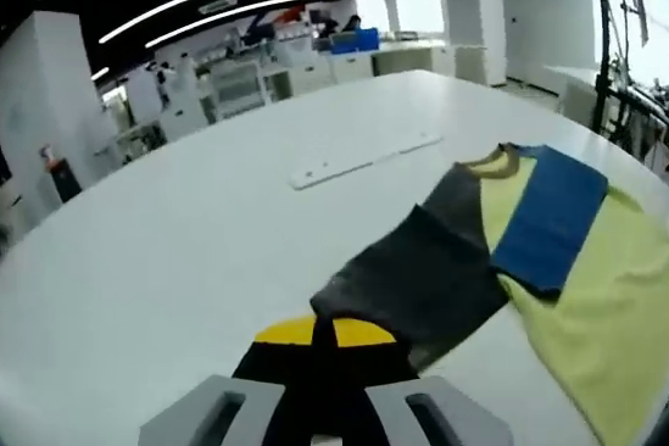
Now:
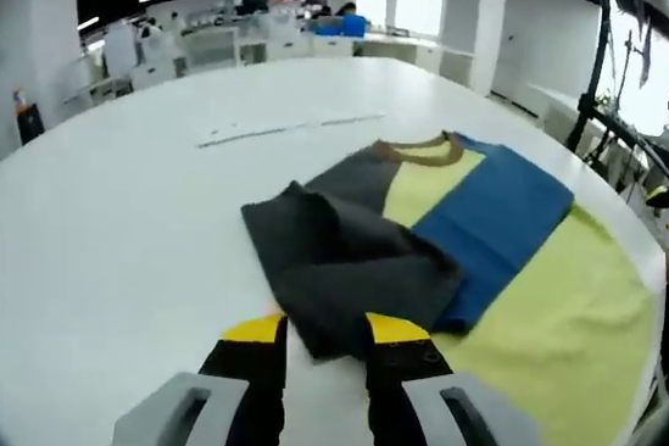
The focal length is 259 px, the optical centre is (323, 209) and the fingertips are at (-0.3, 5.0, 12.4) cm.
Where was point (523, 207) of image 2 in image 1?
[573, 198]
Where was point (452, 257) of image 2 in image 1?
[535, 248]
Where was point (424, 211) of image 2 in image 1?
[508, 218]
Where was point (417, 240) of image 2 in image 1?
[510, 241]
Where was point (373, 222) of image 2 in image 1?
[479, 233]
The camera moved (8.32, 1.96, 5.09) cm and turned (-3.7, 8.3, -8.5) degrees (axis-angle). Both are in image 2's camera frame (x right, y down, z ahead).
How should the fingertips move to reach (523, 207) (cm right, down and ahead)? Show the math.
In image 1: (573, 198)
Lens distortion: too large to triangulate
Estimated depth ≈ 21.9 cm
Right of the camera ≈ 21.6 cm
Down from the camera ≈ -0.2 cm
Offset = (right, down, depth) - fingertips = (21.6, -0.2, 21.9) - (-0.3, 5.0, 12.4) = (21.9, -5.2, 9.5) cm
Between the fingers? no
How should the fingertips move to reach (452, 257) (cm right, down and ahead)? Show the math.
In image 1: (535, 248)
Lens distortion: too large to triangulate
Estimated depth ≈ 16.5 cm
Right of the camera ≈ 9.1 cm
Down from the camera ≈ 3.4 cm
Offset = (right, down, depth) - fingertips = (9.1, 3.4, 16.5) - (-0.3, 5.0, 12.4) = (9.4, -1.6, 4.1) cm
Between the fingers? no
